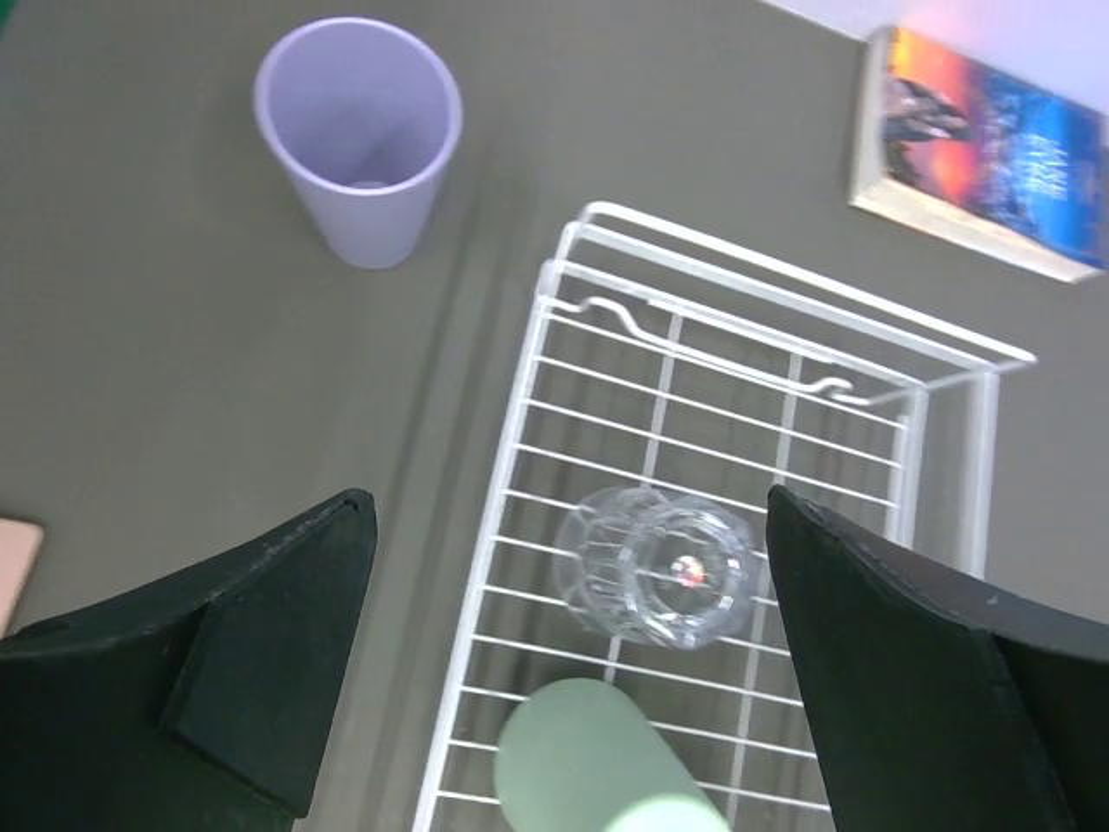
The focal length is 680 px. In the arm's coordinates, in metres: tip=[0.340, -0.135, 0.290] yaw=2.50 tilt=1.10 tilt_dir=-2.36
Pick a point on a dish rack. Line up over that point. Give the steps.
Dish rack: at (699, 364)
Where the gripper would land: (449, 540)
Offset right in the picture ≈ 0.163 m
Offset up in the picture ≈ 0.118 m
Picture right, in the arm's axes = (cos(yaw), sin(yaw)) = (cos(2.50), sin(2.50)) = (-0.801, 0.598)
Picture up, in the arm's axes = (-sin(yaw), cos(yaw)) = (-0.598, -0.801)
Move = offset right × picture right + offset up × picture up = 0.163 × (-0.801, 0.598) + 0.118 × (-0.598, -0.801) = (-0.201, 0.003) m
Goal = tip + move = (0.340, -0.135) + (-0.201, 0.003) = (0.139, -0.132) m
Length of the move = √((-0.201)² + 0.003²) = 0.201 m
Lined up before the move (within 0.02 m)? 0.201 ≥ 0.02, so no
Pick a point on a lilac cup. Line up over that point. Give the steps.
Lilac cup: at (356, 103)
Where the gripper would land: (449, 540)
Offset right in the picture ≈ -0.065 m
Offset up in the picture ≈ 0.220 m
Picture right, in the arm's axes = (cos(yaw), sin(yaw)) = (cos(2.50), sin(2.50)) = (-0.801, 0.598)
Picture up, in the arm's axes = (-sin(yaw), cos(yaw)) = (-0.598, -0.801)
Move = offset right × picture right + offset up × picture up = -0.065 × (-0.801, 0.598) + 0.220 × (-0.598, -0.801) = (-0.079, -0.215) m
Goal = tip + move = (0.340, -0.135) + (-0.079, -0.215) = (0.261, -0.350) m
Length of the move = √((-0.079)² + (-0.215)²) = 0.229 m
Lined up before the move (within 0.02 m)? 0.229 ≥ 0.02, so no
